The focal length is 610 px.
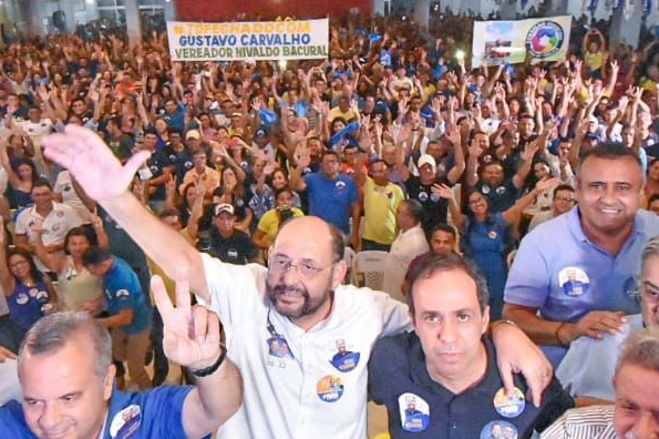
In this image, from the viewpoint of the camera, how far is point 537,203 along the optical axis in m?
5.19

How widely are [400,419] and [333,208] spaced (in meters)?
3.45

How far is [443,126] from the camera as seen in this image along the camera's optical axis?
7.12m

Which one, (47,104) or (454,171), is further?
(47,104)

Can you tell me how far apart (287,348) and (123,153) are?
217 inches

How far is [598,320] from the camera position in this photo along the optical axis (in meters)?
2.21

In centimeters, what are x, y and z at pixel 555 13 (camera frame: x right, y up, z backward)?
(544, 499, -1470)

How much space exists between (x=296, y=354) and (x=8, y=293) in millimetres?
2986

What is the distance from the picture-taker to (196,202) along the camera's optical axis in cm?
482

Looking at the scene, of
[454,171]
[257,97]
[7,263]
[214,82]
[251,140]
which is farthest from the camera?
[214,82]

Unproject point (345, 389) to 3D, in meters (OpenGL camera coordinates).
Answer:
(0.05, -0.59, -2.18)

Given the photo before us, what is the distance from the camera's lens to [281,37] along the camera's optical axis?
771cm

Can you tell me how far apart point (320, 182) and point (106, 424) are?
3.83 meters

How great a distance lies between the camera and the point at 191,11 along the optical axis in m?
23.7

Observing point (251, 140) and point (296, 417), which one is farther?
point (251, 140)

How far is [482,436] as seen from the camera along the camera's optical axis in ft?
6.43

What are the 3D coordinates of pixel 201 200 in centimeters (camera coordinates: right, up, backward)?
(-103, 16, -483)

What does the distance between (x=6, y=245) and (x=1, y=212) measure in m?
0.81

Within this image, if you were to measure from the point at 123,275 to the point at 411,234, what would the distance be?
78.5 inches

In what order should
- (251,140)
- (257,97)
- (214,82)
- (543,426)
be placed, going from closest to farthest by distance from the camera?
(543,426), (251,140), (257,97), (214,82)

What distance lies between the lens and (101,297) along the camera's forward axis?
3998 millimetres

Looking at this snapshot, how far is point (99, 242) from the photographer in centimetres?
432
